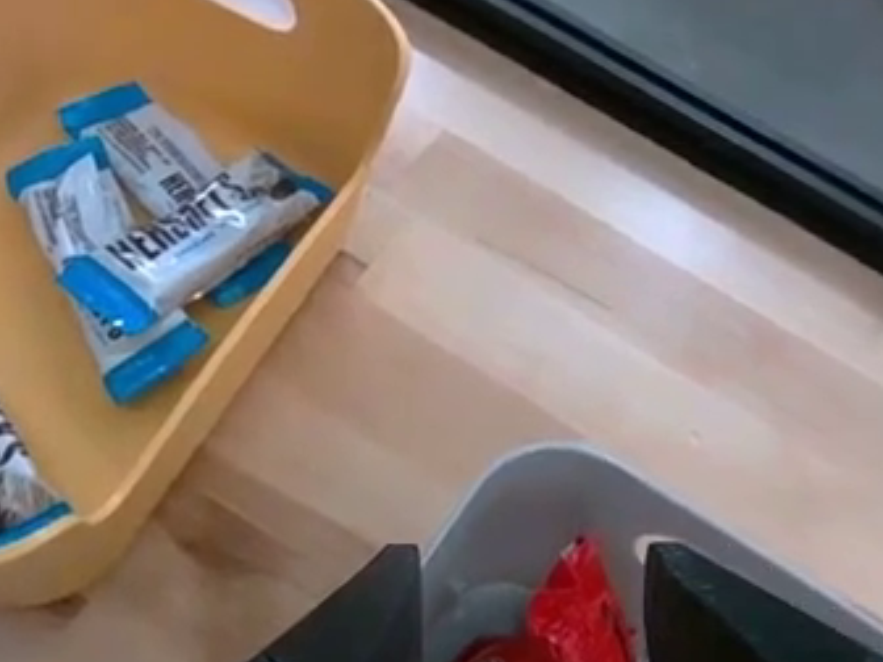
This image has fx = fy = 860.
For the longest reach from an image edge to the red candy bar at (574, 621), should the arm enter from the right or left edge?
left
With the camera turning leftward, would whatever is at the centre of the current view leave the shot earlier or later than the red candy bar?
later
